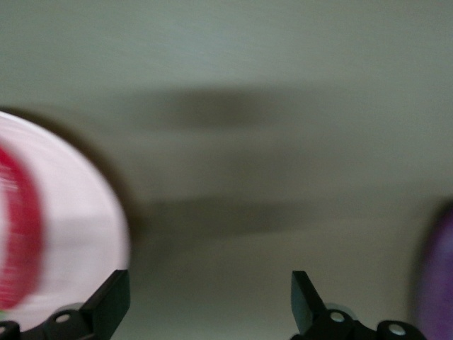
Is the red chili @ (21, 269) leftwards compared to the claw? Yes
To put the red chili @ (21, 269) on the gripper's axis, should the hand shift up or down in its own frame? down
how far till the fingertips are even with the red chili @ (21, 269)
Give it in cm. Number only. 6.9
